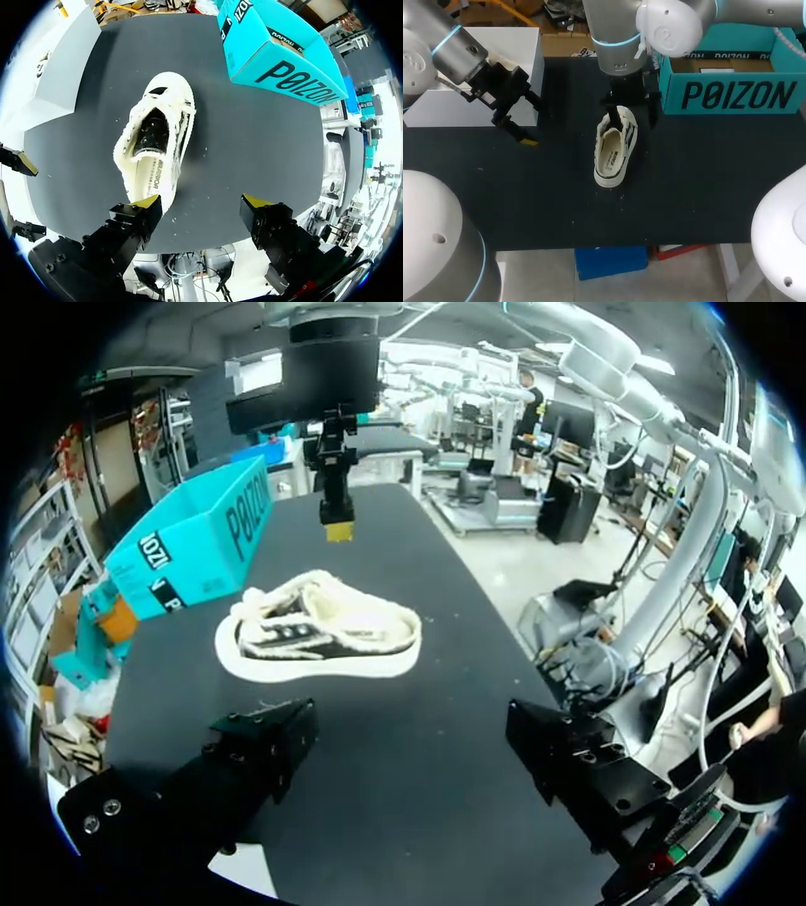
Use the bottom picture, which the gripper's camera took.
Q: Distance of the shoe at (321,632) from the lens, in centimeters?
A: 23.6cm
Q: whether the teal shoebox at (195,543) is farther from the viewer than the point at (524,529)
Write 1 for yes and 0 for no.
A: 0
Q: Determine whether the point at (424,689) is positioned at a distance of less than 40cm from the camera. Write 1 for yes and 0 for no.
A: 1
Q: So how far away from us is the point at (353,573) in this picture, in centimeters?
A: 43.2cm
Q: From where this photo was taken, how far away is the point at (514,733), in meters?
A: 0.096m
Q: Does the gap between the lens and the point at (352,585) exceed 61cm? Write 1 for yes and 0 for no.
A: 0
